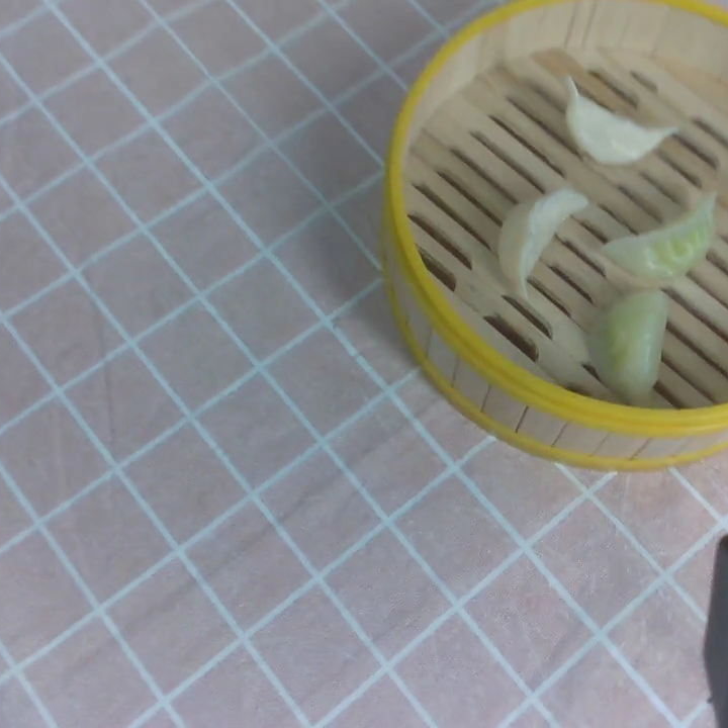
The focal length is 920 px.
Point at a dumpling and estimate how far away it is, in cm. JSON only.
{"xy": [535, 218], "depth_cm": 42.9}
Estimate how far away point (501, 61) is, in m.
0.444
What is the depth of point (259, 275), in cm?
46.2
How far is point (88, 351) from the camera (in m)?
0.443
